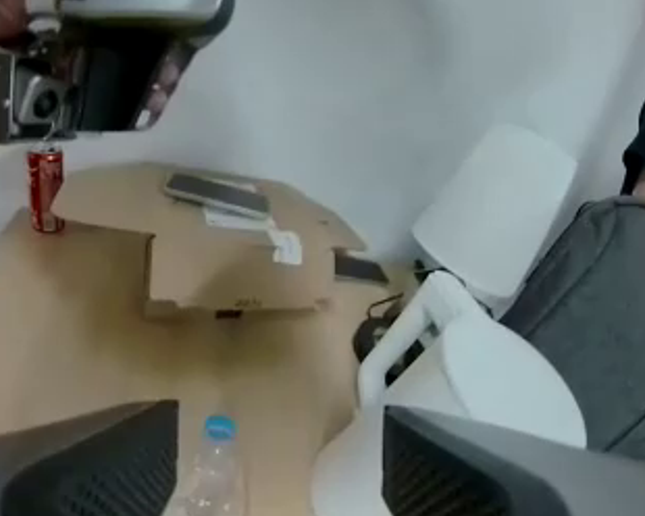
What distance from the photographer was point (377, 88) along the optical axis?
535 millimetres

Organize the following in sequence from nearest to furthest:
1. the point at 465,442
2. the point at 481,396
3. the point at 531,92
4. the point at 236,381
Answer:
1. the point at 465,442
2. the point at 481,396
3. the point at 236,381
4. the point at 531,92

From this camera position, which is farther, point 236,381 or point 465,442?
point 236,381

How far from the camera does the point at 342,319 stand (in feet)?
1.898

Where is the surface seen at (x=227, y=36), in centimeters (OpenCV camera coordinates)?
(-13.5, -33.7, 40.1)

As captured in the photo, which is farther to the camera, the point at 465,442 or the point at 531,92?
the point at 531,92

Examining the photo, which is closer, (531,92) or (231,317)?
(231,317)

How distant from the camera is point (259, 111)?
19.29 inches

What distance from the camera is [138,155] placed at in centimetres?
45.1

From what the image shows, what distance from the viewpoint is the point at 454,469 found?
5.9cm

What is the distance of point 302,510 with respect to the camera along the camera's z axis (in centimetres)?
27.7

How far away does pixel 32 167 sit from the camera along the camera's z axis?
33.2cm

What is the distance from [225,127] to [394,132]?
32.8 cm

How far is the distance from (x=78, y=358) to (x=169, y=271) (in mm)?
153

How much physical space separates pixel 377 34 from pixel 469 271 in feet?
1.384

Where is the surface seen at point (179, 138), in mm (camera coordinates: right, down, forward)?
(-232, -200, 466)

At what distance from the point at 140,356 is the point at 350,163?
50.2 centimetres

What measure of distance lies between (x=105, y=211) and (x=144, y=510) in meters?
0.336

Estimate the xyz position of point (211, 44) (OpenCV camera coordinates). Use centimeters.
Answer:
(-16.0, -32.4, 40.0)

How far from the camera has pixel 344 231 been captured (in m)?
0.553

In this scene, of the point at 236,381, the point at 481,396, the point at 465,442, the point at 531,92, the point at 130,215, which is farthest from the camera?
the point at 531,92

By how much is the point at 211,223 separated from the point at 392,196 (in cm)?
45.0

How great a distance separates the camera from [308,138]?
552 millimetres
